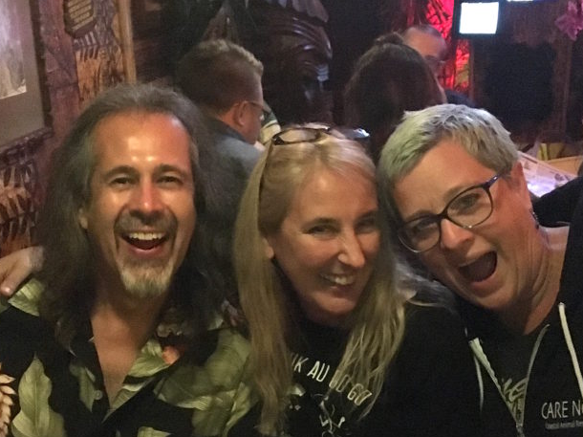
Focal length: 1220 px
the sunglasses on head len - 0.4 ft
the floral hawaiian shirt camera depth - 5.2 ft
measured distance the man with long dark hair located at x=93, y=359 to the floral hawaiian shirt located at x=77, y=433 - 0.3 ft
